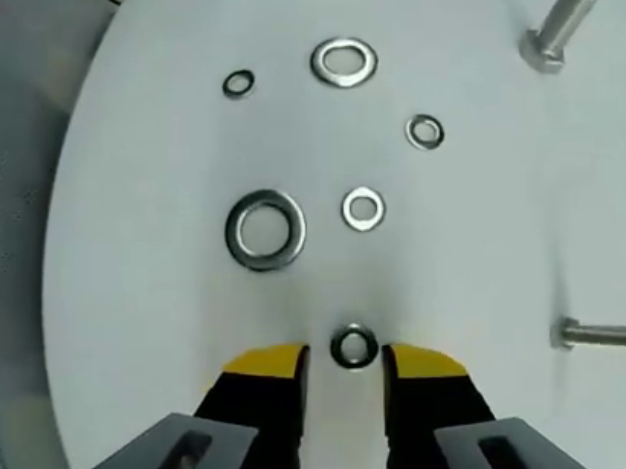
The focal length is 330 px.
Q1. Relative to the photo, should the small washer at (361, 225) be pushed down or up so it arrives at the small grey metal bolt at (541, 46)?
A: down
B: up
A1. B

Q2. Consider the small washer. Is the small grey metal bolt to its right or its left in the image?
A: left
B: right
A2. B

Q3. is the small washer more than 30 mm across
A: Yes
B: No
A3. B

